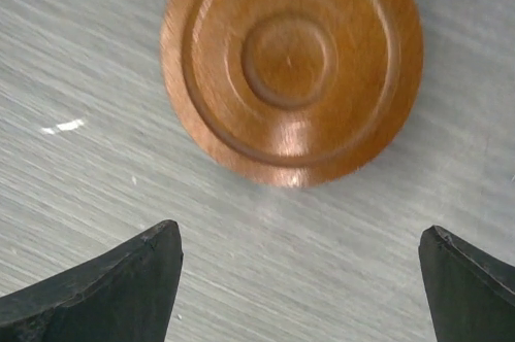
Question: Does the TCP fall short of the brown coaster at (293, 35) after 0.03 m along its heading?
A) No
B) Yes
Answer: B) Yes

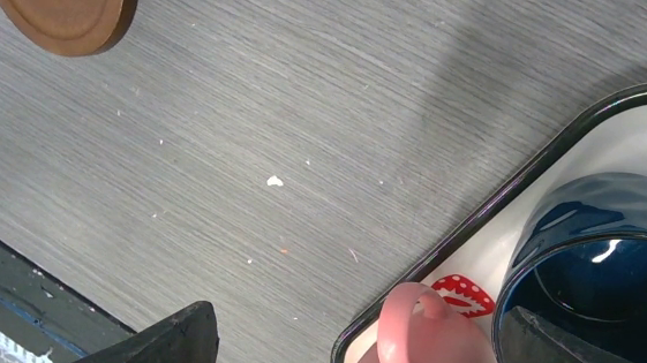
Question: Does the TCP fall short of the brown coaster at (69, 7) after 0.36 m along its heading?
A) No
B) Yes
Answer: A) No

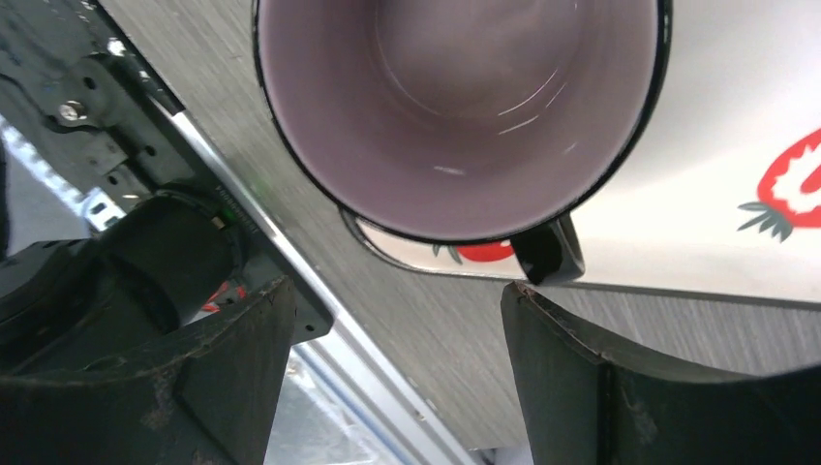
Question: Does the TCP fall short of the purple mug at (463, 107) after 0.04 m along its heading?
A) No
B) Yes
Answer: B) Yes

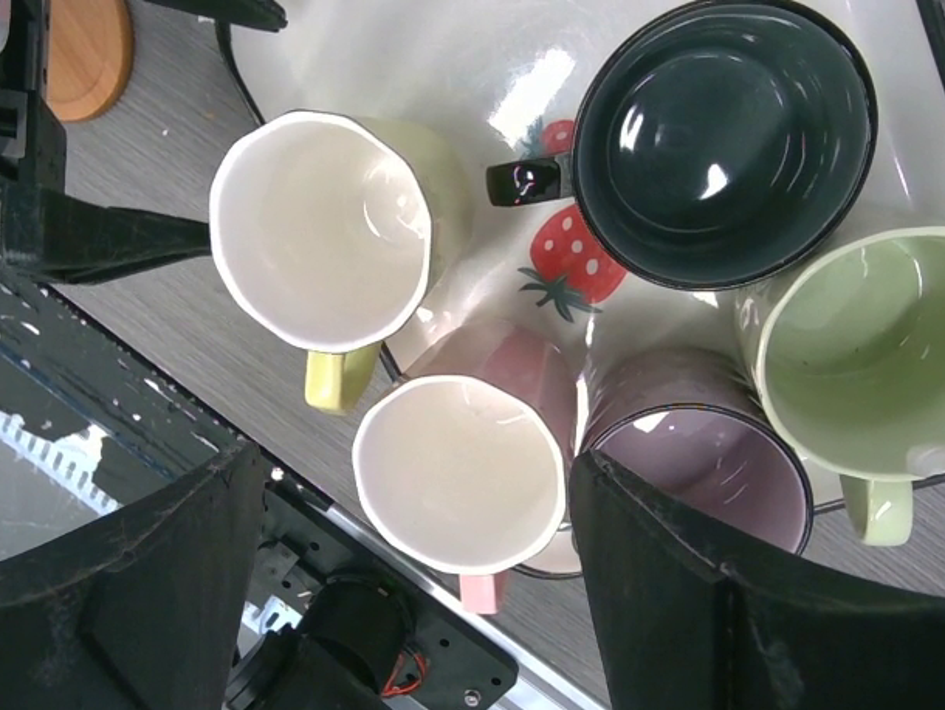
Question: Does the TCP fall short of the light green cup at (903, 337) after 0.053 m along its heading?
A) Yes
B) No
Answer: A) Yes

